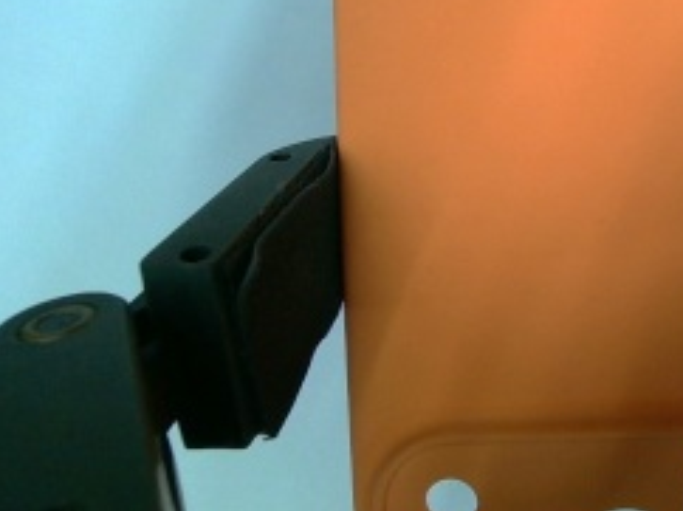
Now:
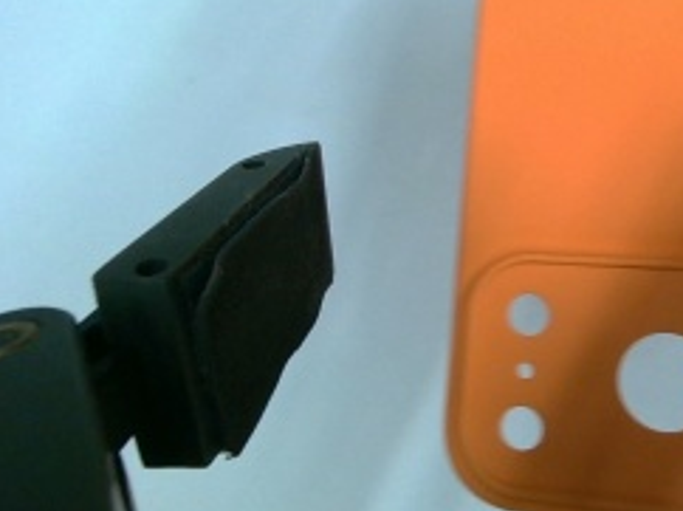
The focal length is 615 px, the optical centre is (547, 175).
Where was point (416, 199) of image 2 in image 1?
hidden
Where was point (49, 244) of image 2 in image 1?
[87, 167]
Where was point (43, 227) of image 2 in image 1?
[79, 149]
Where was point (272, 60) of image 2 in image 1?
out of view
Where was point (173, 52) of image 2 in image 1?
out of view
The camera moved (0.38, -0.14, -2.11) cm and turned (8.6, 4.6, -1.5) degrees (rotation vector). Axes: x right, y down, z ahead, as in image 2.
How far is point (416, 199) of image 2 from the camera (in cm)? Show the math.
In image 1: hidden, so can't triangulate
Estimated depth ≈ 21.3 cm
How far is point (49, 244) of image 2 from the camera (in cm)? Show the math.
In image 1: (87, 167)
Lens distortion: small
With the camera's turn undone = (87, 167) rotated by (-8.6, -4.6, 1.5) degrees = (0, 249)
Shift in x = 0 − 49 = -49 px
Pixels from centre = 0 − 547 = -547 px
Depth = (focal length × move right − pixels from centre × move ahead) ÷ shift = (615 × 0.38 − (-547) × (-2.11)) ÷ (-49) = (233.7 − 1154.17) ÷ (-49) = -920.47 ÷ (-49) = 18.8 cm
